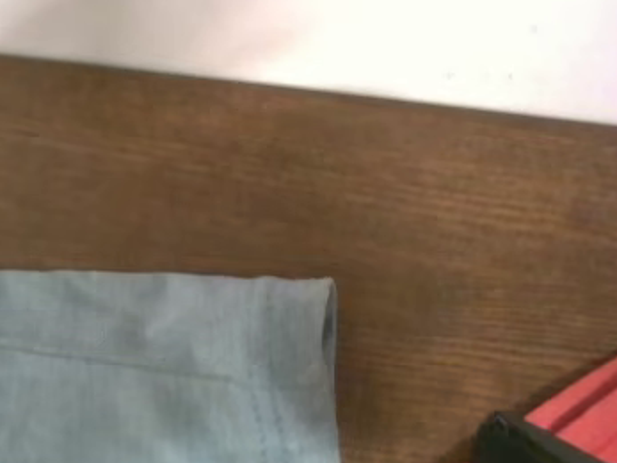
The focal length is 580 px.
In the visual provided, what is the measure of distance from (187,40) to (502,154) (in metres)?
0.109

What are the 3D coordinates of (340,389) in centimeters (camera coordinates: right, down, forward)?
(0.8, 4.4, 16.6)

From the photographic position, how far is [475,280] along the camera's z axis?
0.182 m

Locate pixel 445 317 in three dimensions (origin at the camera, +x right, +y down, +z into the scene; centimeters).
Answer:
(3.8, 2.5, 17.7)

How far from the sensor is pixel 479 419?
0.167 metres

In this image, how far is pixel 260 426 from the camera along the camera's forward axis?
0.524ft

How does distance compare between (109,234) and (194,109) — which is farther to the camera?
(194,109)

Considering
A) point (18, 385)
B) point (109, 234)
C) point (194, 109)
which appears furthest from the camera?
point (194, 109)

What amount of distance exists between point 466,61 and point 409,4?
0.095 ft

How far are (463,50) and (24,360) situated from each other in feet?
0.525

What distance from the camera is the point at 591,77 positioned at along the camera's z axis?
188 mm

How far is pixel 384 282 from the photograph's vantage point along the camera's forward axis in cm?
17.9

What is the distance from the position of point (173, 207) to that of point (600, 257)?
0.426 feet

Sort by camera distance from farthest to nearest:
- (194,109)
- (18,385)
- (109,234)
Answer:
1. (194,109)
2. (109,234)
3. (18,385)

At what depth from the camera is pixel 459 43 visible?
7.08 inches

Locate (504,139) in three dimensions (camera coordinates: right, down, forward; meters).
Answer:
(0.063, -0.030, 0.203)

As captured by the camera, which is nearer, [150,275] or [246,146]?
[150,275]

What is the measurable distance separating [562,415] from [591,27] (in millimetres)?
104

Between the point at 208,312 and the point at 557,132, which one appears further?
the point at 557,132

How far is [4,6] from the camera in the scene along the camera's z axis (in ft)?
0.584

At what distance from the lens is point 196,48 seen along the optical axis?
0.191 meters

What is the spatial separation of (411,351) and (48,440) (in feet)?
0.346

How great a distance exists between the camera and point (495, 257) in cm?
18.6
